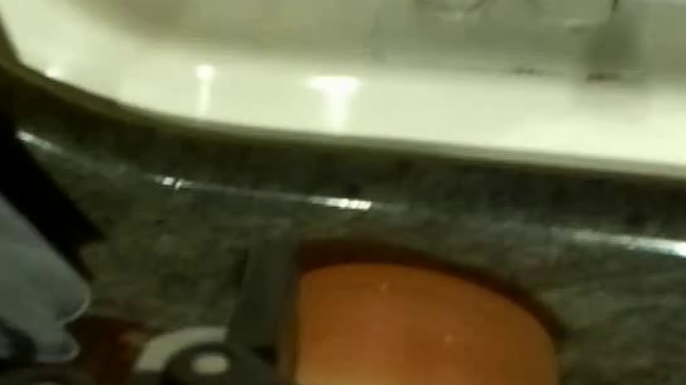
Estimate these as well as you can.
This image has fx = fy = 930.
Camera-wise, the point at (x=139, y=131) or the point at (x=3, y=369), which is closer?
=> The point at (x=139, y=131), I think.
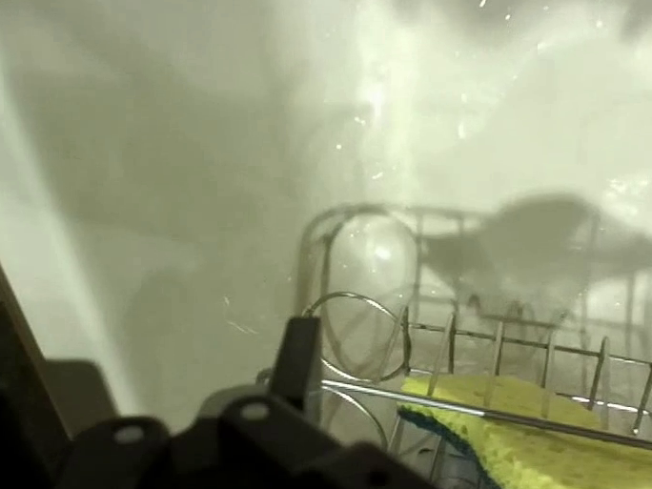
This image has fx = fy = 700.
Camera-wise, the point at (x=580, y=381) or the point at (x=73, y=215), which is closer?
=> The point at (x=73, y=215), I think.
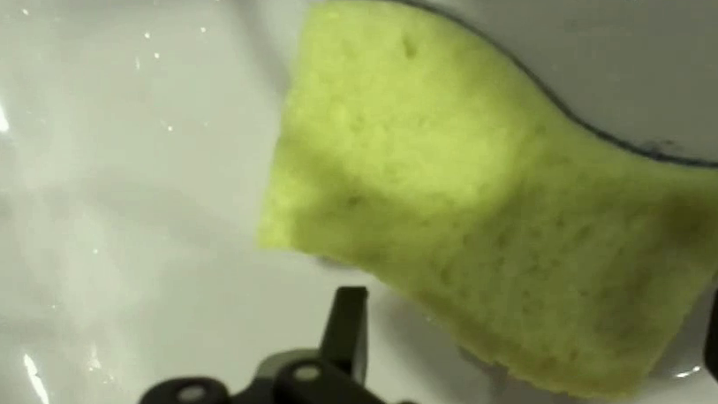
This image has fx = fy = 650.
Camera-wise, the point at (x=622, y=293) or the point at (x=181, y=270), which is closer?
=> The point at (x=622, y=293), I think.
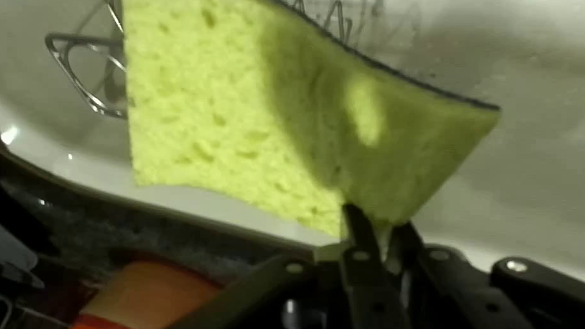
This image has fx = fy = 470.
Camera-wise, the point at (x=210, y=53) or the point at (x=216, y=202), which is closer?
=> The point at (x=210, y=53), I think.
